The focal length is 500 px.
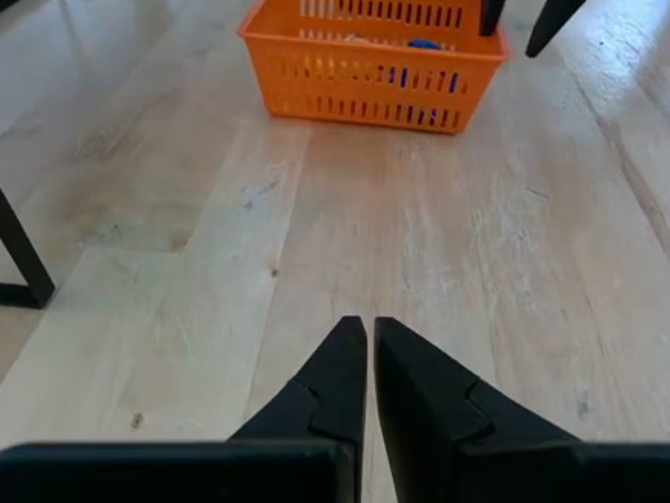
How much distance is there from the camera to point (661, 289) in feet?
0.790

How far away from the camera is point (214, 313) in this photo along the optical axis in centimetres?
21.9

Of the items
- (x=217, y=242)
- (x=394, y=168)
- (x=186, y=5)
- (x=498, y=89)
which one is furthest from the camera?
(x=186, y=5)

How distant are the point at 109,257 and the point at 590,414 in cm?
22.2

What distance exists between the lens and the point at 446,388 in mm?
72

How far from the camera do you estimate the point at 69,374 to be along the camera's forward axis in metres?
0.194

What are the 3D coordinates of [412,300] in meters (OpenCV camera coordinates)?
(0.035, 0.022, 0.229)

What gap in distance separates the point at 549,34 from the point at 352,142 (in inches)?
5.56

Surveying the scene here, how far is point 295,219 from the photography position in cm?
26.5

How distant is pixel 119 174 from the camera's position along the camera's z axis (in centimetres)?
28.5

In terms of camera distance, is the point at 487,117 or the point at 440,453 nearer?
the point at 440,453

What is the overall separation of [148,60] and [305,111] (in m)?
0.157

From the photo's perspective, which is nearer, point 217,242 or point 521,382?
point 521,382

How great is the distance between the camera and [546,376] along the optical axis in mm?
205

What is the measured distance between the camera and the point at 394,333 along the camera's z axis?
0.095 metres

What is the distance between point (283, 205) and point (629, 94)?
0.287m

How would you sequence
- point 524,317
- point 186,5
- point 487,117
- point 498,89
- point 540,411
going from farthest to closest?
point 186,5, point 498,89, point 487,117, point 524,317, point 540,411

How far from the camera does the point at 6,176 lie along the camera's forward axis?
28.0 cm

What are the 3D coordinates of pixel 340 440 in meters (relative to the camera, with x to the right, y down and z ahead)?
(0.001, 0.022, 0.057)

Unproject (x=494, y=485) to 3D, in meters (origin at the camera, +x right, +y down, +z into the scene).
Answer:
(0.016, 0.023, 0.050)

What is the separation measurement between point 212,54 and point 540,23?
24.5 centimetres

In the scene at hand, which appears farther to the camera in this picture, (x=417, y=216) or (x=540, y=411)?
(x=417, y=216)

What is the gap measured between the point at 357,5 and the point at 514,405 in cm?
36.2
